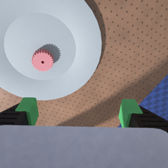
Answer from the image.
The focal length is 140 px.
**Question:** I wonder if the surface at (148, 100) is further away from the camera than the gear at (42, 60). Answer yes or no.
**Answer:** yes

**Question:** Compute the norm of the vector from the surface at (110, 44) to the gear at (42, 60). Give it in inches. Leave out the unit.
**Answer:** 6.3

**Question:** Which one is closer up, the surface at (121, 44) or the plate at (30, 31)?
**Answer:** plate at (30, 31)

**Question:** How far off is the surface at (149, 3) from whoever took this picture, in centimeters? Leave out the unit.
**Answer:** 30.8

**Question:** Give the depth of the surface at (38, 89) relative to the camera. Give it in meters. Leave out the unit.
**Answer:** 0.366

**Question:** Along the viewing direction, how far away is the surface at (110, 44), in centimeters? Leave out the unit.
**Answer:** 34.3

